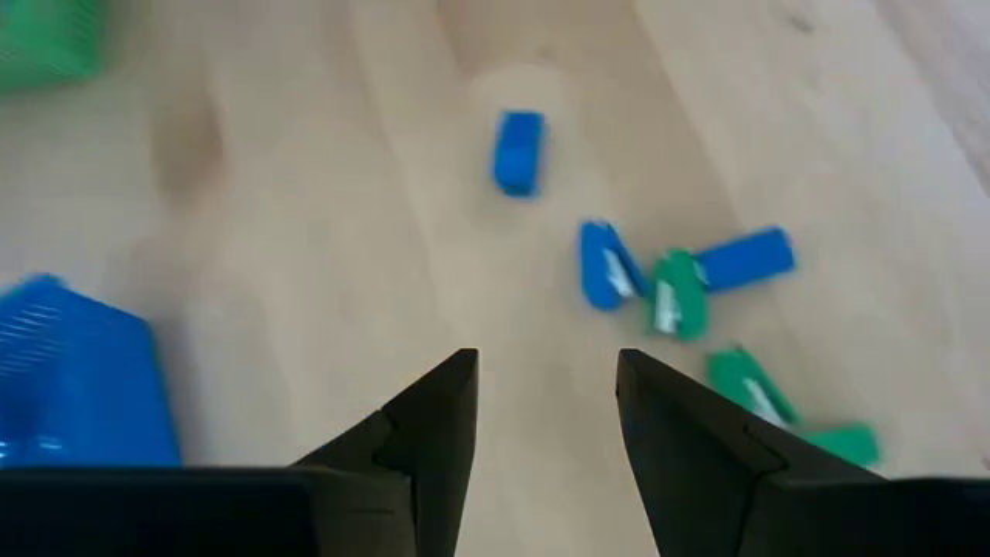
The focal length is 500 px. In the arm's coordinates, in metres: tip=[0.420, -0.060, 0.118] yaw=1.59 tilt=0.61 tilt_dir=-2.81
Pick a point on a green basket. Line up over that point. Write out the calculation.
Green basket: at (50, 28)
Spot straight below the gripper: (579, 385)
Gap right in the image ≈ -0.283 m
Gap up in the image ≈ 0.195 m
Image right, in the arm's axes = (cos(yaw), sin(yaw)) = (cos(1.59), sin(1.59)) = (-0.019, 1.000)
Image up, in the arm's axes = (-sin(yaw), cos(yaw)) = (-1.000, -0.019)
Move = gap right × image right + gap up × image up = -0.283 × (-0.019, 1.000) + 0.195 × (-1.000, -0.019) = (-0.190, -0.287) m
New position = tip + move = (0.420, -0.060) + (-0.190, -0.287) = (0.230, -0.347) m
Length of the move = √((-0.190)² + (-0.287)²) = 0.344 m
Lined up to begin with (within 0.02 m)? 0.344 ≥ 0.02, so no
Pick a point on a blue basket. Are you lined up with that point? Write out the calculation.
Blue basket: at (84, 401)
Spot straight below the gripper: (579, 385)
Gap right in the image ≈ -0.202 m
Gap up in the image ≈ -0.007 m
Image right, in the arm's axes = (cos(yaw), sin(yaw)) = (cos(1.59), sin(1.59)) = (-0.019, 1.000)
Image up, in the arm's axes = (-sin(yaw), cos(yaw)) = (-1.000, -0.019)
Move = gap right × image right + gap up × image up = -0.202 × (-0.019, 1.000) + (-0.007) × (-1.000, -0.019) = (0.011, -0.202) m
New position = tip + move = (0.420, -0.060) + (0.011, -0.202) = (0.431, -0.262) m
Length of the move = √(0.011² + (-0.202)²) = 0.202 m
Lined up (within 0.02 m)? 0.202 ≥ 0.02, so no
